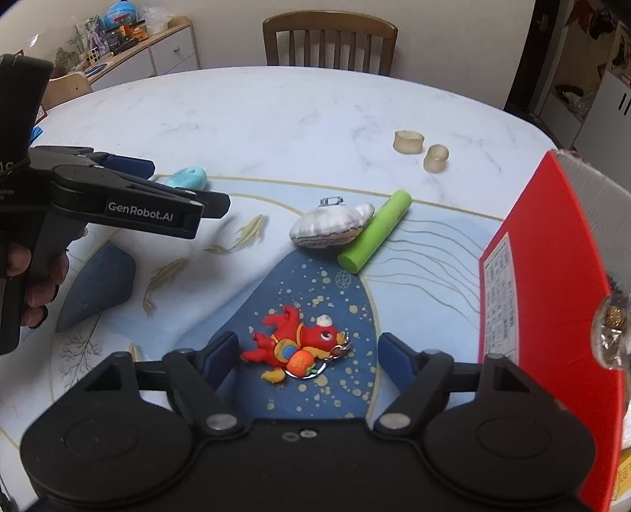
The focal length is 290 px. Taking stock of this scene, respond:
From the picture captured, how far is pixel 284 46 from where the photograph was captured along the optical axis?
0.816 metres

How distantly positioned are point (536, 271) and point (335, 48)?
1.049 m

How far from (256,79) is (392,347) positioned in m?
0.426

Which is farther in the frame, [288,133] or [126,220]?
[288,133]

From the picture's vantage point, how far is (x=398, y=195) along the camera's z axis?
8.33 inches

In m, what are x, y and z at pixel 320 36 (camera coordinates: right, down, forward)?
(0.037, -0.809, 0.783)

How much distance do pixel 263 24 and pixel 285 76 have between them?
0.619 m

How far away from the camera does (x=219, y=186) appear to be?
241 mm

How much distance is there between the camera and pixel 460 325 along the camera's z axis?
0.172 meters

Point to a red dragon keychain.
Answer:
(300,345)

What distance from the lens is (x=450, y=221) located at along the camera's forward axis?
0.221 meters

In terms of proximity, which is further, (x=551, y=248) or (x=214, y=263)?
(x=214, y=263)

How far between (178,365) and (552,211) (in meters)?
0.172

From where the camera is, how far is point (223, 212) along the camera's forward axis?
0.198 metres

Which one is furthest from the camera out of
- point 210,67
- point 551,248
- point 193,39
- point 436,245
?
point 210,67

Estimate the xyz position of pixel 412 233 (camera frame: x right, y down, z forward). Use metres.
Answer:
(0.078, -0.027, 0.213)

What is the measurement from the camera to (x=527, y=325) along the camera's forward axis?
0.114 meters

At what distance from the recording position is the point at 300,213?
0.223 metres
